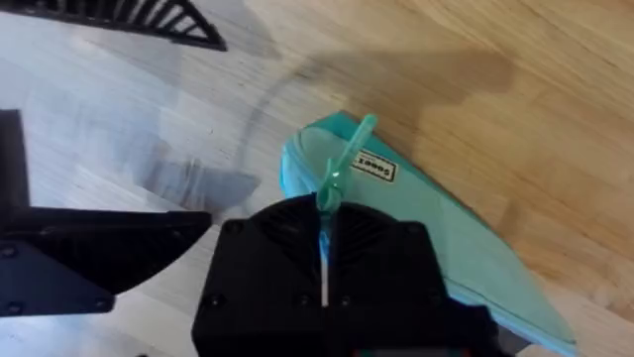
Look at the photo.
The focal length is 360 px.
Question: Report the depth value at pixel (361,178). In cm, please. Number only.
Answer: 22.7

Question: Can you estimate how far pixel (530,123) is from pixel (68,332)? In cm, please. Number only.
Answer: 44.6

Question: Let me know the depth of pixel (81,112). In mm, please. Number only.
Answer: 301

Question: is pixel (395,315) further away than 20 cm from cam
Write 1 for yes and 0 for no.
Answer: 0

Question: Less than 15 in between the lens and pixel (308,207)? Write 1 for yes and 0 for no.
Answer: 1

